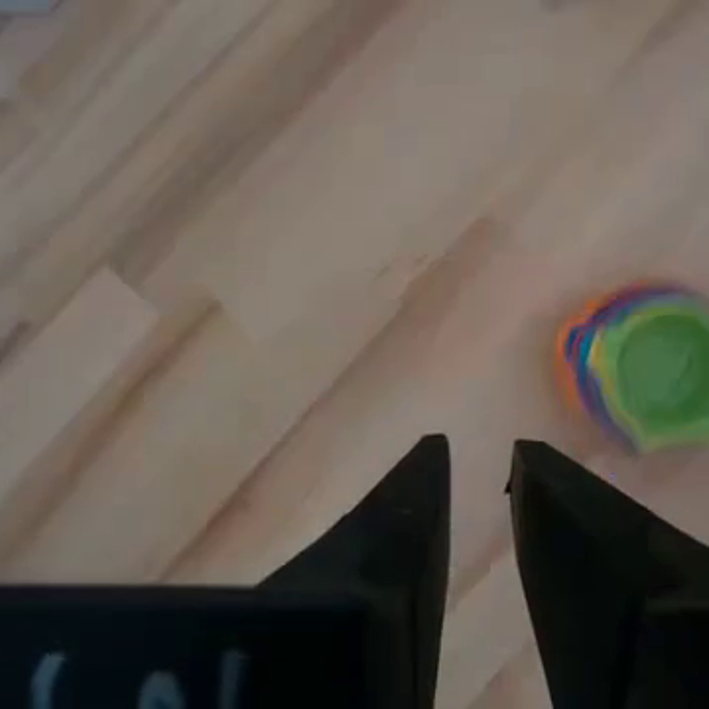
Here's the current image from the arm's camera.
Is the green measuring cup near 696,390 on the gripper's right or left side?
Pretty sure it's right.
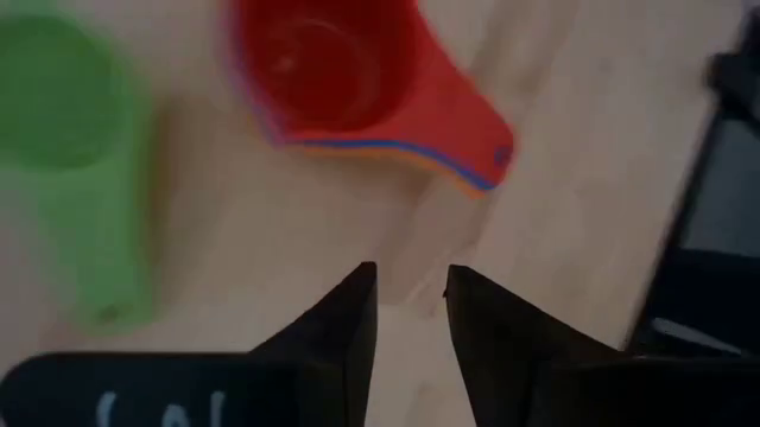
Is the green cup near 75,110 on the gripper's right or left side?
Pretty sure it's left.
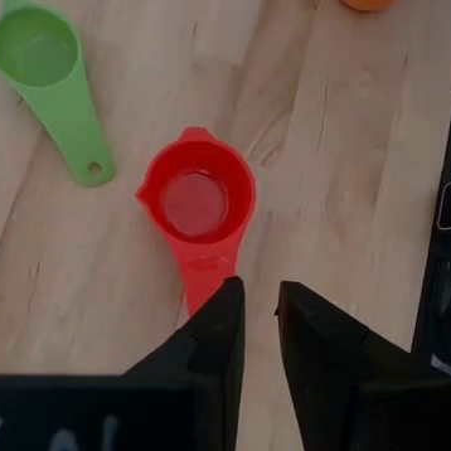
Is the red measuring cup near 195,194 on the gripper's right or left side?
Pretty sure it's left.
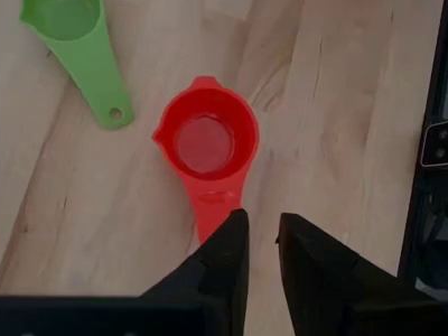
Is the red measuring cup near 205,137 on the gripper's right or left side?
Pretty sure it's left.
